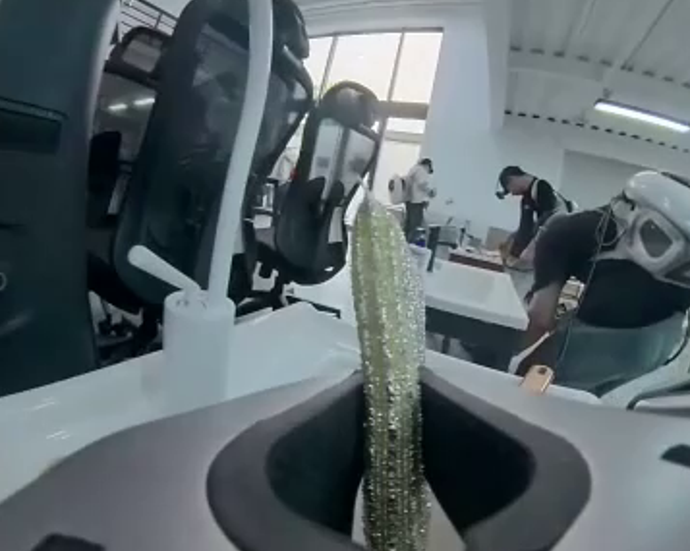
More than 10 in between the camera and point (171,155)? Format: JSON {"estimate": true}
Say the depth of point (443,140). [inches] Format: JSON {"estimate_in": 162.5}
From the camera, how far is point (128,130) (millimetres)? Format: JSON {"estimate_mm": 481}
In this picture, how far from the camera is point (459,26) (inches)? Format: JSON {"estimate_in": 138.4}
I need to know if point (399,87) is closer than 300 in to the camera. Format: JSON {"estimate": true}
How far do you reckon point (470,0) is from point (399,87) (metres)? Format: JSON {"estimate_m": 1.937}
